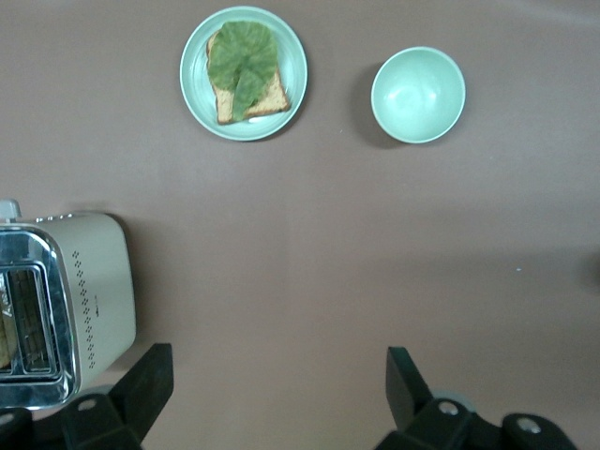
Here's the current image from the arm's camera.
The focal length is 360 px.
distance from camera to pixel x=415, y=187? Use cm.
59.7
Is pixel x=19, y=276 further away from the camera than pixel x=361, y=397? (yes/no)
No
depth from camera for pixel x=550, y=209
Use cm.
59.3
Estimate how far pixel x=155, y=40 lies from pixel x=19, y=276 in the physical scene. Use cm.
40.3
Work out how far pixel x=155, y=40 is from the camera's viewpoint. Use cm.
58.0
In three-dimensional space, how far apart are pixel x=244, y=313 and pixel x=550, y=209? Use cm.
54.4
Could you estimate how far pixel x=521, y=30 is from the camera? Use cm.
55.8
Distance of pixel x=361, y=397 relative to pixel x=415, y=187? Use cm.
38.4
